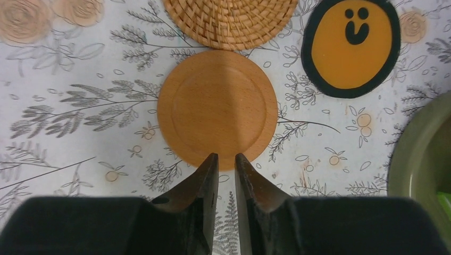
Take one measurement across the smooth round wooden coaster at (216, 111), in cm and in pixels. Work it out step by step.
Actual size ≈ 9.0 cm
Edge pixels: (158, 100), (277, 119)
Size in the image = sqrt((277 - 158)^2 + (119 - 100)^2) = 121 px
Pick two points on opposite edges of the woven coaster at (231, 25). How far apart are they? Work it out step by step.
Actual size ≈ 8.1 cm
Edge pixels: (177, 25), (284, 25)
Size in the image = 284 - 177 = 107 px
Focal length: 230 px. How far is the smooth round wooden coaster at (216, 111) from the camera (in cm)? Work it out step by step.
Distance = focal length * actual size / size in the image = 230 * 9.0 / 121 = 17.1 cm
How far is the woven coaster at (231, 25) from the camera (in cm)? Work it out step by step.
Distance = focal length * actual size / size in the image = 230 * 8.1 / 107 = 17.4 cm
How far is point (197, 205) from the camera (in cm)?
6.8
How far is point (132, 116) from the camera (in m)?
0.169
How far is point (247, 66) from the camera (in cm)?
17.1
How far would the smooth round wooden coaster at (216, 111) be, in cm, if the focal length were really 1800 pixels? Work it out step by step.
Distance = focal length * actual size / size in the image = 1800 * 9.0 / 121 = 133.9 cm
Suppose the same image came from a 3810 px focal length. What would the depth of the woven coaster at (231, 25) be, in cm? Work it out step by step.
Distance = focal length * actual size / size in the image = 3810 * 8.1 / 107 = 288.4 cm
